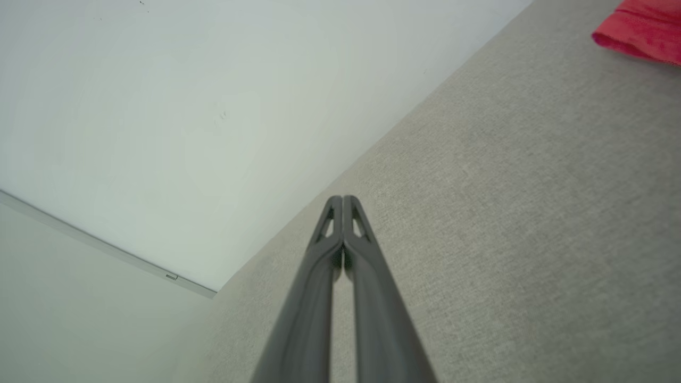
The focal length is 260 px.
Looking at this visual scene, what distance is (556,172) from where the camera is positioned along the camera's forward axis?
176mm

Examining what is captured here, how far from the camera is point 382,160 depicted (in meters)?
0.38

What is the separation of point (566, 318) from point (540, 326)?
0.044 feet

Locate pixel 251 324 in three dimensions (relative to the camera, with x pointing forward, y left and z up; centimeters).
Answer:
(38.0, 12.7, -19.9)

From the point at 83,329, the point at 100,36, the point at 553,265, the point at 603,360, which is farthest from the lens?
the point at 83,329

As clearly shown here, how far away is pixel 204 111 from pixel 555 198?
26.32 inches

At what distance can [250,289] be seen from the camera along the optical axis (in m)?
0.47

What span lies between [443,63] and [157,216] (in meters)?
0.89

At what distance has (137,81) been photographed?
1.902ft

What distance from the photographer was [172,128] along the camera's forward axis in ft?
2.10

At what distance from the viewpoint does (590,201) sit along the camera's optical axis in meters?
0.15

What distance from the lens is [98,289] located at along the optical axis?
0.80m

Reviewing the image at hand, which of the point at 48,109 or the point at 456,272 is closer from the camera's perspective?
the point at 456,272

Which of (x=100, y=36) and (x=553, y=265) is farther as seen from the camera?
(x=100, y=36)

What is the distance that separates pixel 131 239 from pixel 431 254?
1.00 meters

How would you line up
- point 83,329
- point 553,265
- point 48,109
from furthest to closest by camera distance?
point 83,329 → point 48,109 → point 553,265

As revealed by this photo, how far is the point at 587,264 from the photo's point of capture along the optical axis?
0.450 ft

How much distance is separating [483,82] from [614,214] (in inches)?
8.50

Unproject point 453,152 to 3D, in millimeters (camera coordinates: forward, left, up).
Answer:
(265, -117, 37)

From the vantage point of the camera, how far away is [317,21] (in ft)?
1.68

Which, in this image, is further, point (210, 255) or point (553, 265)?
point (210, 255)

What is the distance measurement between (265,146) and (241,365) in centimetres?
47.1

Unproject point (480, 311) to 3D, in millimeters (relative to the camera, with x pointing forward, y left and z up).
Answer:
(164, -90, -78)
